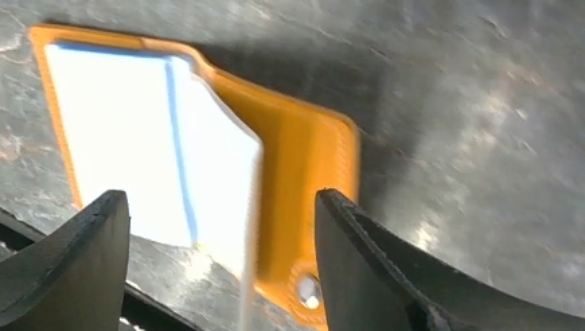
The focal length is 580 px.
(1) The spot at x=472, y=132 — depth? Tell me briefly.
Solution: Somewhere near 19.5 centimetres.
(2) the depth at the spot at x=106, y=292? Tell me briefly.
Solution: Roughly 11.7 centimetres from the viewpoint.
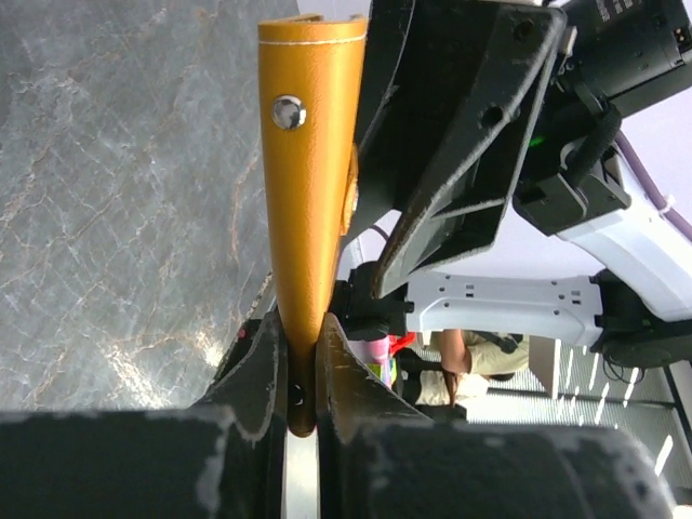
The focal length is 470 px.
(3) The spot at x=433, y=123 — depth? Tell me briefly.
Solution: Somewhere near 20.1 centimetres.
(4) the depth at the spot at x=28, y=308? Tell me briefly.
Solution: Roughly 24.0 centimetres from the viewpoint.
